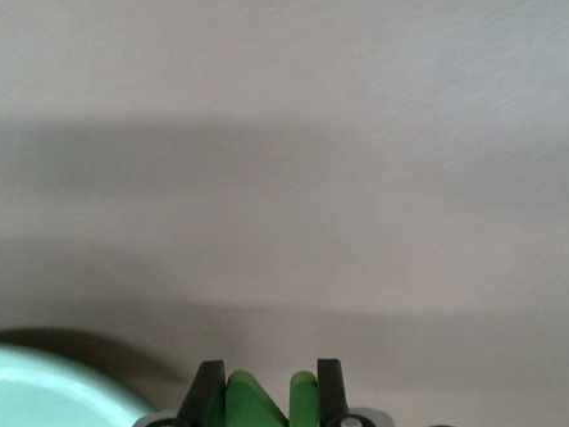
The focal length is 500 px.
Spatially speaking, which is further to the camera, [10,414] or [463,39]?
[10,414]

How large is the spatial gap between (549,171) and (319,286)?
0.357 ft

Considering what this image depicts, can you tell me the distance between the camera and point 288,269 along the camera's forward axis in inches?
8.56

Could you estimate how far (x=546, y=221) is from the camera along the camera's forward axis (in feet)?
0.681

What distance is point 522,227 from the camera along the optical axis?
209mm

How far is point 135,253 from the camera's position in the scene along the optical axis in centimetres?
21.9

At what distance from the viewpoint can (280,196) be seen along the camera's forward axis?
0.693 ft

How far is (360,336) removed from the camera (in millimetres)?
222

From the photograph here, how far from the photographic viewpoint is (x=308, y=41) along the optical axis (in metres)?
0.198

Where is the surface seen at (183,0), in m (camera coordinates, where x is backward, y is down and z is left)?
(-0.197, -0.085, 0.040)

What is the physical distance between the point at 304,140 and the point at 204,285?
3.04 inches

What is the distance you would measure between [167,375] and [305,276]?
0.261 feet

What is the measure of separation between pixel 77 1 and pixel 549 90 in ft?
0.637

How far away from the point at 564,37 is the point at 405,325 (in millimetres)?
136

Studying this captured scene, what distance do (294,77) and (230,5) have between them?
38 millimetres

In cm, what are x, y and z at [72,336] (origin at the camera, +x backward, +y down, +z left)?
(-22.9, 5.6, 9.6)

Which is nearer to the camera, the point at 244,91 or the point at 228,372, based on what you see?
the point at 244,91

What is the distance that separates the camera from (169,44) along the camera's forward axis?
0.201 metres

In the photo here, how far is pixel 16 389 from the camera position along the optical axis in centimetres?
22.7

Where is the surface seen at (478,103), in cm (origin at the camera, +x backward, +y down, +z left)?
(-19.9, -4.5, -8.0)
